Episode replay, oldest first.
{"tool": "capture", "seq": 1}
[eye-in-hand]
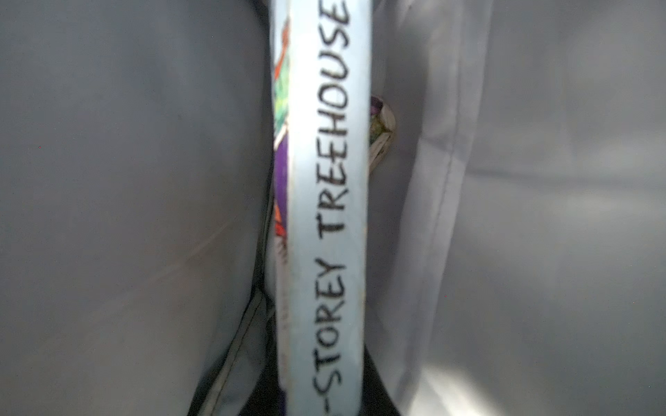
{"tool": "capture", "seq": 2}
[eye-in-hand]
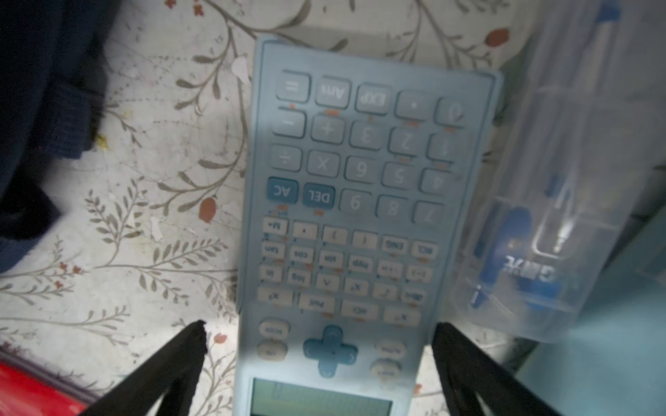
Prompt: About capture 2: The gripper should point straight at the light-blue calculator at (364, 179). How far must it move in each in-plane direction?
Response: 0.015 m right / 0.058 m up

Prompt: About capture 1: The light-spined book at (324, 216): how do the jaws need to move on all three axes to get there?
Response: 0.001 m right / 0.061 m up / 0.016 m back

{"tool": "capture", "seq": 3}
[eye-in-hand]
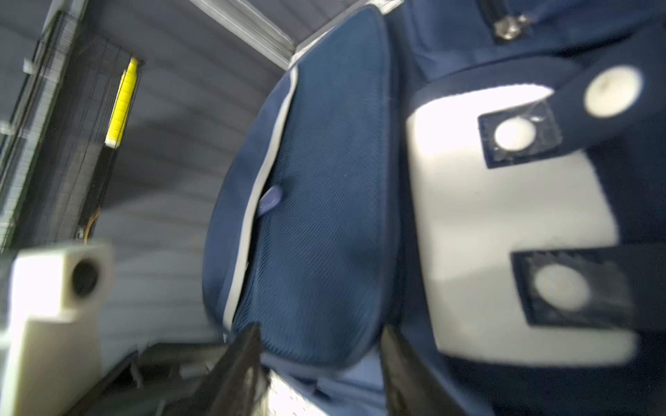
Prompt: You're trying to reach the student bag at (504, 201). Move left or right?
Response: right

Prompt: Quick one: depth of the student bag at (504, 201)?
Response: about 0.096 m

